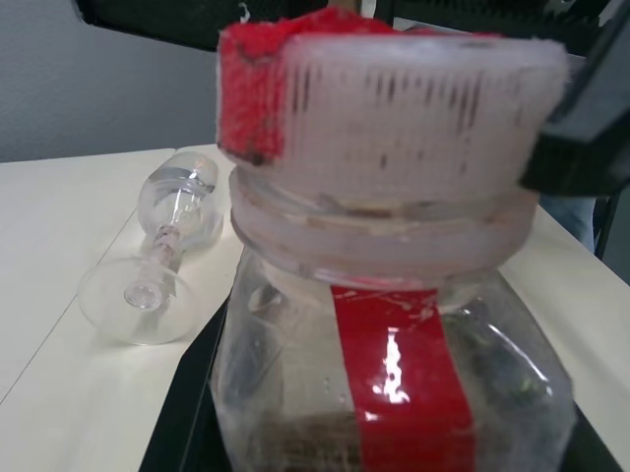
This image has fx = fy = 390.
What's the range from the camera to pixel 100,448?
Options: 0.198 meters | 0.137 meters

0.198 meters

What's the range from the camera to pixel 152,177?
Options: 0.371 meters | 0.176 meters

0.371 meters

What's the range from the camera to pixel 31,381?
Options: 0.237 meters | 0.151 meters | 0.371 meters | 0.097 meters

0.237 meters

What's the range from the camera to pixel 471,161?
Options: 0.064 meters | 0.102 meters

0.064 meters

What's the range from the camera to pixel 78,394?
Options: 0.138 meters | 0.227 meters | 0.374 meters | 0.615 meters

0.227 meters

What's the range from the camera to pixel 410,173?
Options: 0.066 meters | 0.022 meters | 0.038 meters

0.066 meters

